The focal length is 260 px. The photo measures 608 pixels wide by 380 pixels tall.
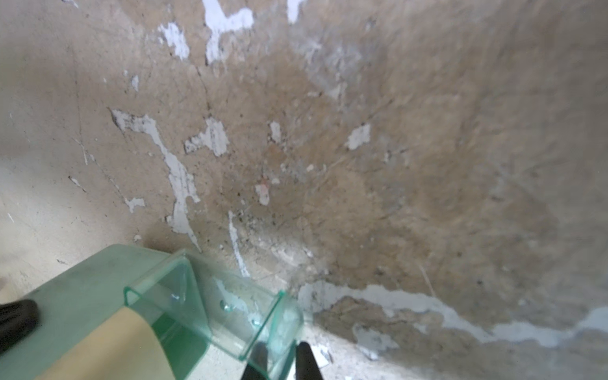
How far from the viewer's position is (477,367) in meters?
0.085

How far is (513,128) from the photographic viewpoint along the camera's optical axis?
6.8 cm

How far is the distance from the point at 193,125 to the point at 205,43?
0.028 metres

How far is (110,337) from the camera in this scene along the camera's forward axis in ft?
0.254

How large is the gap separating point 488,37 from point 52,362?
142mm

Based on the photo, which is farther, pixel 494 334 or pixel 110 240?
pixel 110 240

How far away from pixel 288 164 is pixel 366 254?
0.126ft

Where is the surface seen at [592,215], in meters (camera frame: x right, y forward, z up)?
(0.065, 0.066, -0.006)

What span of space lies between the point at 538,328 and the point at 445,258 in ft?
0.091

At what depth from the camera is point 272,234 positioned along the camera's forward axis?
0.334 ft

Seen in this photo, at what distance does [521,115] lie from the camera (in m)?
0.067

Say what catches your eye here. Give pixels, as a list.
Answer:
- tray (229, 310)

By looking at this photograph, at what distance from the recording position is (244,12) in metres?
0.084

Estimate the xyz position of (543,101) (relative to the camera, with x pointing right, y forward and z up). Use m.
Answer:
(0.052, 0.065, 0.018)

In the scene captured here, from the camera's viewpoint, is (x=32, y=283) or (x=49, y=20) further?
(x=32, y=283)

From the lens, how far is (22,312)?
8.1 centimetres

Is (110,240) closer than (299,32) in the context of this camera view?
No

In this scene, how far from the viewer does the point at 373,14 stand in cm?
7.2
